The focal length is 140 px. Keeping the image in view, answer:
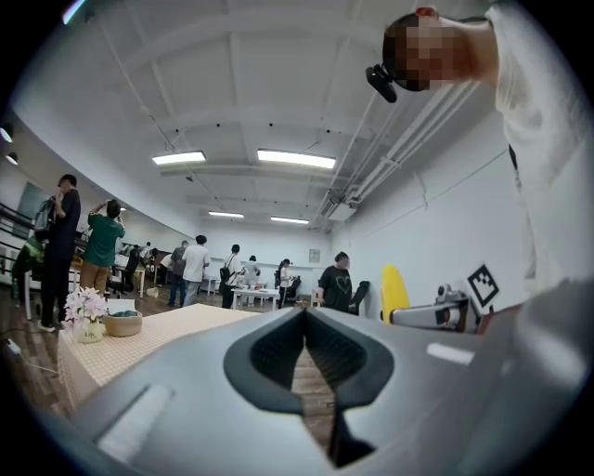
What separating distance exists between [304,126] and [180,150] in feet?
9.542

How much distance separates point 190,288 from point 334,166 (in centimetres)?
406.7

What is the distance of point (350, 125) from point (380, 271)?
9.062 feet

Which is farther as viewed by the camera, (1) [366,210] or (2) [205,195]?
(2) [205,195]

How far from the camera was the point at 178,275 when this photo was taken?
274.5cm

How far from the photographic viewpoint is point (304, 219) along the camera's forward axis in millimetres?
4387

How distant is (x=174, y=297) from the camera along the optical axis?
101.50 inches

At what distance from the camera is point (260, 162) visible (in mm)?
2967

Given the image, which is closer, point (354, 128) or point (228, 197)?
point (354, 128)

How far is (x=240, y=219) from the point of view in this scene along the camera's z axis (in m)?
5.399

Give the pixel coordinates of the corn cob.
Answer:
(394,292)

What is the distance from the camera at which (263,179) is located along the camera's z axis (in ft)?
10.345

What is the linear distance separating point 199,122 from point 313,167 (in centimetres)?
255.7

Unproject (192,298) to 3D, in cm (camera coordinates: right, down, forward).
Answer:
(-218.1, 125.8, 232.2)

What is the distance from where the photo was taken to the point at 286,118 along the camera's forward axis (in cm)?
197.5

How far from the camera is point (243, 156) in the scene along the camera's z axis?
282.3 centimetres

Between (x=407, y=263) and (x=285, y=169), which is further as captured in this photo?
(x=285, y=169)

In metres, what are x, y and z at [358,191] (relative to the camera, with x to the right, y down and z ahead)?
(1.167, -0.913, 2.560)
